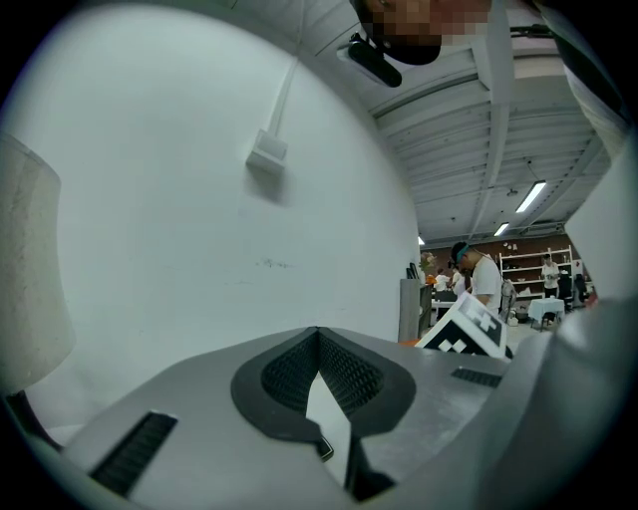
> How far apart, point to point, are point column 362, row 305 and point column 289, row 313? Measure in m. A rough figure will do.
Estimated: 0.36 meters.
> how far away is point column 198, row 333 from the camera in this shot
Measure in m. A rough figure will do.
I'd estimate 0.21 meters.
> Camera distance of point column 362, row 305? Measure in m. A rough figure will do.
Roughly 0.59 meters.
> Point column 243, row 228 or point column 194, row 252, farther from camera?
The farther one is point column 243, row 228.
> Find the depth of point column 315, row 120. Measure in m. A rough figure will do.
That's 0.49 meters.
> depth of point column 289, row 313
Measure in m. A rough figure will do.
Somewhere near 0.35 meters.
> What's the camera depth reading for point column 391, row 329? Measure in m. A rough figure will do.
0.83 meters, roughly.
